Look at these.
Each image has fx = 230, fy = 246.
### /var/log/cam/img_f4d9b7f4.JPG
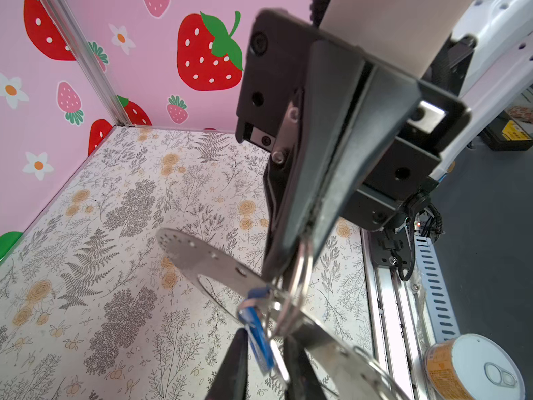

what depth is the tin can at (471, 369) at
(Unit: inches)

About 10.5 in

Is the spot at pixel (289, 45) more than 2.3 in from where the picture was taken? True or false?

True

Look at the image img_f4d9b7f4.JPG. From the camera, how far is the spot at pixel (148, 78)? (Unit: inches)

About 25.8 in

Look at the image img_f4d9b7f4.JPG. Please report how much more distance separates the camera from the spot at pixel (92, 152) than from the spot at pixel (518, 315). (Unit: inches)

About 11.8 in

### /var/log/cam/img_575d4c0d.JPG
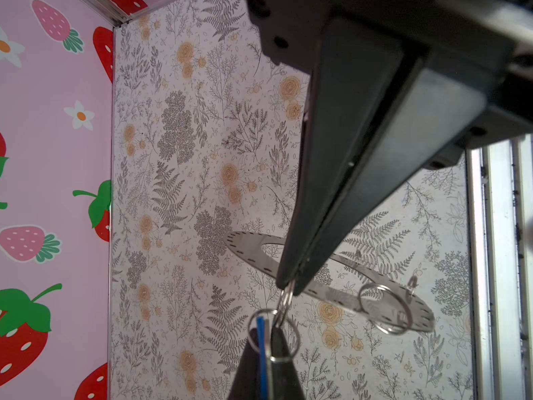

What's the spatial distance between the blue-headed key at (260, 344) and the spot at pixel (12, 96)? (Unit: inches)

About 25.7 in

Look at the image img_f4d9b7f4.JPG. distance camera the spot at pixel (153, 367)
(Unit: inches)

About 13.1 in

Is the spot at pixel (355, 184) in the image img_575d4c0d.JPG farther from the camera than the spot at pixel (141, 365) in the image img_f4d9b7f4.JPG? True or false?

False

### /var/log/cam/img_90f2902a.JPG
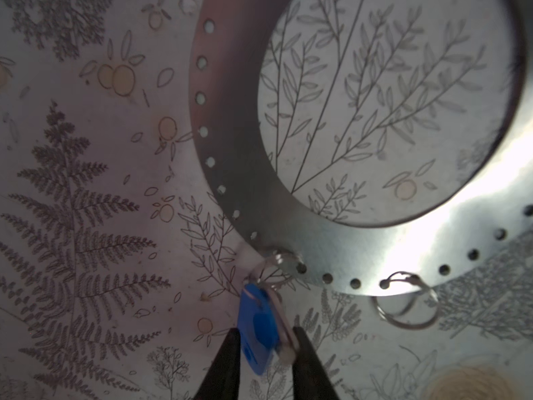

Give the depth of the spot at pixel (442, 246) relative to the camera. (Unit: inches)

About 3.5 in

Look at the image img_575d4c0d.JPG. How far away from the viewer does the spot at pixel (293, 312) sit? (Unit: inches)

About 14.8 in

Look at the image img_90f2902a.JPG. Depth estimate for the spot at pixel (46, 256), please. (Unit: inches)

About 4.6 in

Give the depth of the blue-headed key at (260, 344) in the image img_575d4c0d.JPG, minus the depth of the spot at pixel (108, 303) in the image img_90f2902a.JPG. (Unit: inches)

-1.5 in

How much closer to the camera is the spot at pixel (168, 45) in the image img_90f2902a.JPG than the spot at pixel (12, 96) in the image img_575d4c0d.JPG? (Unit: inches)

14.0 in

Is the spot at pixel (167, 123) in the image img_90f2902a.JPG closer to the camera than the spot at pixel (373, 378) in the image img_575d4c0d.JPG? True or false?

True

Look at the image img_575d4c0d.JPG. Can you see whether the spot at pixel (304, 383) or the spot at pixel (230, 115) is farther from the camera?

The spot at pixel (230, 115)

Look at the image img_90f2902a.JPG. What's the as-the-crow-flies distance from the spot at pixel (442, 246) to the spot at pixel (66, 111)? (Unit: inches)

About 6.5 in

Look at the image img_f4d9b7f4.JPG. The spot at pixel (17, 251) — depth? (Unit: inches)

About 18.2 in

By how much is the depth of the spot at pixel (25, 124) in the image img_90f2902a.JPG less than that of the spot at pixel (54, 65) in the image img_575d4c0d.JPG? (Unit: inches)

16.0 in

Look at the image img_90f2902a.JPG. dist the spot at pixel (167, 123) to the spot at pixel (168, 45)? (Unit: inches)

About 1.0 in

